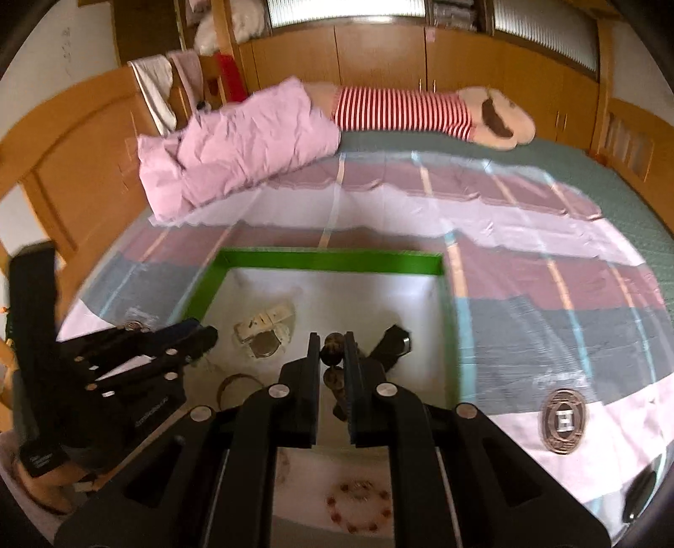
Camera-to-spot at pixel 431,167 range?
About 0.575m.
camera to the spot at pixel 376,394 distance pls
About 0.073m.
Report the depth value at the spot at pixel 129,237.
About 0.505m.
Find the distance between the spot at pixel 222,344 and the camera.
About 0.297m.
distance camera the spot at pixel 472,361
About 0.247m.
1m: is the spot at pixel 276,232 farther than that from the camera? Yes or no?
No.
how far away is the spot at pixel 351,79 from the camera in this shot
About 0.903m.
